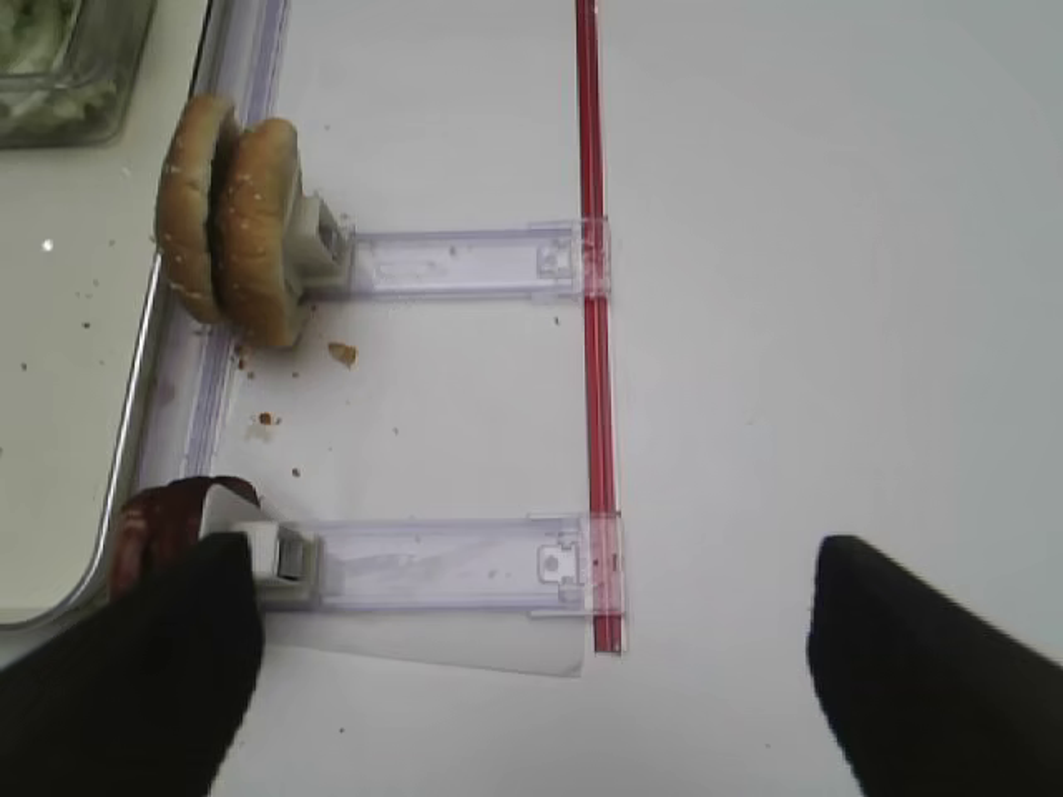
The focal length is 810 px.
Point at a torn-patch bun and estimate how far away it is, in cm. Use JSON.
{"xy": [208, 128], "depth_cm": 28.8}
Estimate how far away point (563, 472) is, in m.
0.324
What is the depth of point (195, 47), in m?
0.421
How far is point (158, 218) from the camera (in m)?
0.285
